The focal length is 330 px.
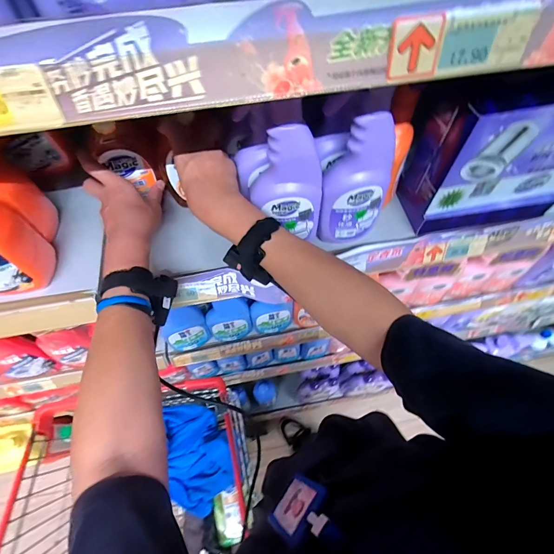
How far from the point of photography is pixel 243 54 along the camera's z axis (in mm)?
227

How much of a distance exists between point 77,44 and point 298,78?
14.7 centimetres

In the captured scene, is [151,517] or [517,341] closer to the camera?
[151,517]

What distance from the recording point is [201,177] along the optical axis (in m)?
0.405

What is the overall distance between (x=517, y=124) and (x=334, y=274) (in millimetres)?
278

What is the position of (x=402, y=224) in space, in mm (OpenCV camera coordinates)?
(215, -90, 560)

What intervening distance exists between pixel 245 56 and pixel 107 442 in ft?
1.084

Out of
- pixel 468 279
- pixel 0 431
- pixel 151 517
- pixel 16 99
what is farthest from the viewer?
pixel 0 431

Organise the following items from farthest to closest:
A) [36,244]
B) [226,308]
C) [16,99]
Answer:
[226,308], [36,244], [16,99]

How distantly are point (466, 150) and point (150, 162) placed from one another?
439mm

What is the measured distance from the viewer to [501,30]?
0.241 metres

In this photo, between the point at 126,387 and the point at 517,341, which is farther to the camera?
the point at 517,341

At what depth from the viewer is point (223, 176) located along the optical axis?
40.6 centimetres

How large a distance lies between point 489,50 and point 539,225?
39.6 cm

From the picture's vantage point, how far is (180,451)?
2.894 feet

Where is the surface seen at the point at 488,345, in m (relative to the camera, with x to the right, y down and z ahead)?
(0.714, 0.232, 1.103)

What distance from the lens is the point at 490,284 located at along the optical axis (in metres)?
0.760

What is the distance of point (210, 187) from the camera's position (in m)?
0.400

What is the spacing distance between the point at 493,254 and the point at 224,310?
548 millimetres

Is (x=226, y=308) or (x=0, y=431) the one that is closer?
(x=226, y=308)

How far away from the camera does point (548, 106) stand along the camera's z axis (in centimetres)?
36.7

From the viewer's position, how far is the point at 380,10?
224 millimetres

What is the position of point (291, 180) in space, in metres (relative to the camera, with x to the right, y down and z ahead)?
(0.019, -0.123, 0.416)
